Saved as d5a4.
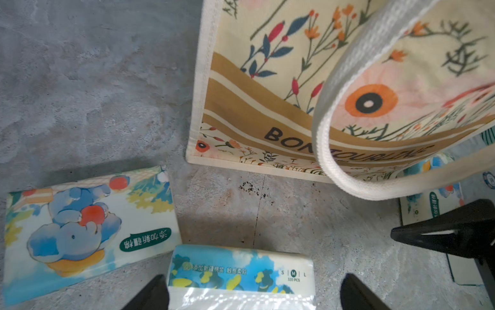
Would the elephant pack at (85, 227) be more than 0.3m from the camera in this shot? no
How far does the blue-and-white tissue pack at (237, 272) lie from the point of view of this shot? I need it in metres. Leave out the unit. 0.200
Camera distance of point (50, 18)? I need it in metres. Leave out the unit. 0.340
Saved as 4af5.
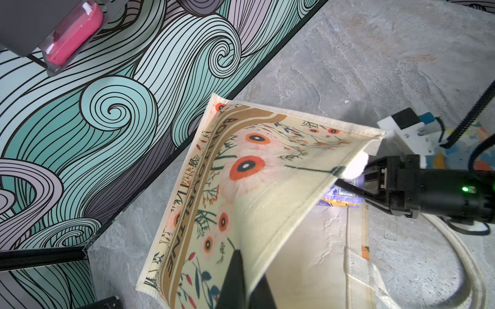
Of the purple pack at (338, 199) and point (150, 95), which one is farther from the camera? point (150, 95)
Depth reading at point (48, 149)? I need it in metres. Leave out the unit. 0.348
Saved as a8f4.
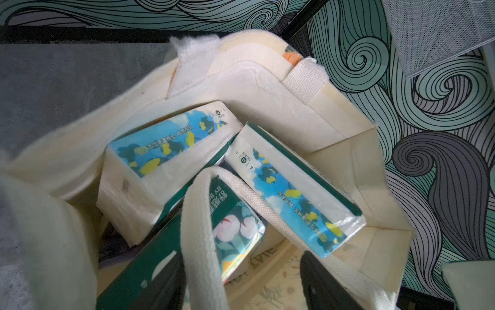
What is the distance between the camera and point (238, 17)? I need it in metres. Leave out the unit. 0.479
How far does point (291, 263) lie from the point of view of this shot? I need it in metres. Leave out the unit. 0.249
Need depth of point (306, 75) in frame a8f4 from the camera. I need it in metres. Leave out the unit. 0.198
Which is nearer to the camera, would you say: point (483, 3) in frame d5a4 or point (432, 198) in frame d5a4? point (483, 3) in frame d5a4
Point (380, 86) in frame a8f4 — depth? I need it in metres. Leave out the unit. 0.526
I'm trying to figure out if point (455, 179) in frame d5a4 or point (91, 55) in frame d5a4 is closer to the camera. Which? point (455, 179) in frame d5a4
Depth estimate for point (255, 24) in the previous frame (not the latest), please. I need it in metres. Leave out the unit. 0.484
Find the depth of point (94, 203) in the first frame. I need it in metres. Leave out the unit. 0.216
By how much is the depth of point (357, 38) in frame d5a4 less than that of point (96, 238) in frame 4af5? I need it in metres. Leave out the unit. 0.440
